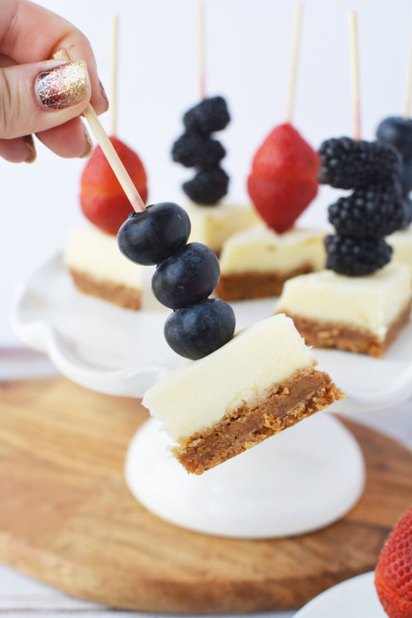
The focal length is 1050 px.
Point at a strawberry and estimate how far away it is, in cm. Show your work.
Position in the image: (283, 176)
Opposite edges: (277, 231), (289, 125)
Size in pixels = √((289 − 277)² + (231 − 125)²) = 107 px
Physical size ≈ 4.2 cm
Depth = focal length × physical size ÷ size in pixels = 1050 × 4.2 ÷ 107 = 41.2 cm
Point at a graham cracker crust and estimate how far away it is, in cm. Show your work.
Position in the image: (258, 421)
Opposite edges: (180, 463), (331, 381)
Size in pixels = √((331 − 180)² + (463 − 381)²) = 172 px
Physical size ≈ 4.2 cm
Depth = focal length × physical size ÷ size in pixels = 1050 × 4.2 ÷ 172 = 25.6 cm
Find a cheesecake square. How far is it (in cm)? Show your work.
Position in the image: (239, 395)
Opposite edges: (167, 432), (313, 358)
Size in pixels = √((313 − 167)² + (432 − 358)²) = 164 px
Physical size ≈ 4.0 cm
Depth = focal length × physical size ÷ size in pixels = 1050 × 4.0 ÷ 164 = 25.6 cm
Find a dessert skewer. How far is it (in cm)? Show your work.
Position in the image: (210, 337)
Opposite edges: (89, 109), (264, 438)
Size in pixels = √((264 − 89)² + (438 − 109)²) = 373 px
Physical size ≈ 9.0 cm
Depth = focal length × physical size ÷ size in pixels = 1050 × 9.0 ÷ 373 = 25.3 cm
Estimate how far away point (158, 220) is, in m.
0.241
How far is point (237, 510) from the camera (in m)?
0.377
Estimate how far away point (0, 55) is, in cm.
30.8
